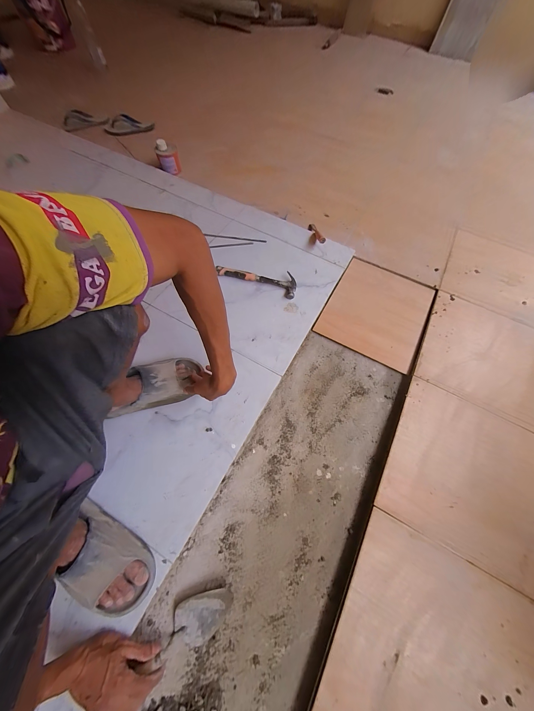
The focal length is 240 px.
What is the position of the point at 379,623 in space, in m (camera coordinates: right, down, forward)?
(0.236, 0.562, 0.504)

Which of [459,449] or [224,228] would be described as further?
[224,228]

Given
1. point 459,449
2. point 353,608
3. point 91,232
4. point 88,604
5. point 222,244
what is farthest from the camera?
point 222,244

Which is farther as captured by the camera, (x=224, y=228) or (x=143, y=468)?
(x=224, y=228)

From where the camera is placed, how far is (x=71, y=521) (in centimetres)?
36.6

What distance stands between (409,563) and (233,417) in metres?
0.525

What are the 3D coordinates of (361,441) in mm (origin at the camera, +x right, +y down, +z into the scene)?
(272, 250, 693)

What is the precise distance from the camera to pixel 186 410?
656 mm

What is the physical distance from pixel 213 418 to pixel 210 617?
16.22 inches

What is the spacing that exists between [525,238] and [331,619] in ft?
4.982

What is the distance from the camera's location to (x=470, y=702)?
18.23 inches

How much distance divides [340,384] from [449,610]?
54.6cm

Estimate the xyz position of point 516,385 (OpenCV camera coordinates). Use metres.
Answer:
(0.773, 0.092, 0.743)

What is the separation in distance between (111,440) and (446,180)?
71.49 inches

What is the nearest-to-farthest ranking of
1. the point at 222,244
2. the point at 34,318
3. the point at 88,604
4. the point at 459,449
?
the point at 34,318, the point at 88,604, the point at 459,449, the point at 222,244

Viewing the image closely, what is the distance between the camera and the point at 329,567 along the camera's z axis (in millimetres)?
570

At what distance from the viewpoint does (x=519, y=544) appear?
1.874 feet

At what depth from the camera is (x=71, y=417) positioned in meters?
0.306

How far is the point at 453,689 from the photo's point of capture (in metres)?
0.468

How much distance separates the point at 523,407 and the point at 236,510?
0.878 metres

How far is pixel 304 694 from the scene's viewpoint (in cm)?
47.0

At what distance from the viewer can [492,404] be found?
2.340 ft

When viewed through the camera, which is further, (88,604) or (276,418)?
(276,418)
